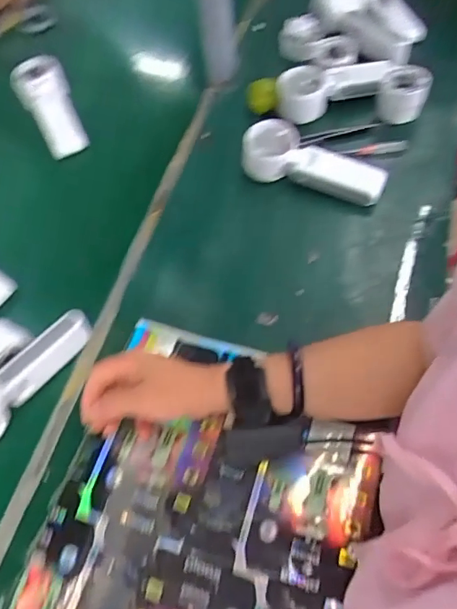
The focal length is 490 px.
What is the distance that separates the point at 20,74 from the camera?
0.70 m

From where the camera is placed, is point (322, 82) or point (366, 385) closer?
point (366, 385)

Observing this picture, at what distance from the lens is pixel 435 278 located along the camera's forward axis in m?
0.53

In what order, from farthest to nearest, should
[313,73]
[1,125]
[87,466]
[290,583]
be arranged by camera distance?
[1,125], [313,73], [87,466], [290,583]

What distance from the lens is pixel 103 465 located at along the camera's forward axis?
453 millimetres

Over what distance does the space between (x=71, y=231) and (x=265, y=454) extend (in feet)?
2.13

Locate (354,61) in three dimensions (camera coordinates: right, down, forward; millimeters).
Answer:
(169, -326, 652)

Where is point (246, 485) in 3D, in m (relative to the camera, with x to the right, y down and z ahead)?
(0.016, 0.163, 0.437)

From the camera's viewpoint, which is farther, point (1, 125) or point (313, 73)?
point (1, 125)

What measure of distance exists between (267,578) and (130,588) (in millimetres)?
115

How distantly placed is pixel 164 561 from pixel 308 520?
12.8 cm

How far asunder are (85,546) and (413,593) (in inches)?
10.61

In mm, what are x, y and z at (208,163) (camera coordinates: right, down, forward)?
(-26, -182, 627)

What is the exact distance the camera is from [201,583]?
40.3 cm

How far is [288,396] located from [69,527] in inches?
8.84

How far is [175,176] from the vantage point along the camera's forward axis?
2.060ft

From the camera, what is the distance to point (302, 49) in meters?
0.69

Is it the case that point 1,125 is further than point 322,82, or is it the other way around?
point 1,125

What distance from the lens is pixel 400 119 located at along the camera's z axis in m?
0.62

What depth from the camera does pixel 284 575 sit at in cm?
40.0

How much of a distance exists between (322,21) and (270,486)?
63.2 cm

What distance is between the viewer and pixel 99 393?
1.412 feet

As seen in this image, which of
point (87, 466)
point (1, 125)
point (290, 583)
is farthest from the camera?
point (1, 125)
